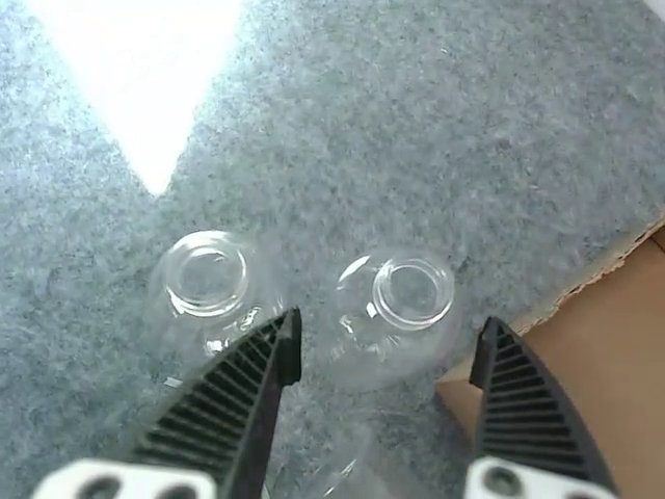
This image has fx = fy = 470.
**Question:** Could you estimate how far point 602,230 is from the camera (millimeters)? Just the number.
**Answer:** 266

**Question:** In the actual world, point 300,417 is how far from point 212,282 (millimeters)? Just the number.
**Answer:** 78

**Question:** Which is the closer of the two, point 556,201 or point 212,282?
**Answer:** point 212,282

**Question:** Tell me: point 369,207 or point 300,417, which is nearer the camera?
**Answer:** point 300,417

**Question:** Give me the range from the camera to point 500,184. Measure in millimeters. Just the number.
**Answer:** 270

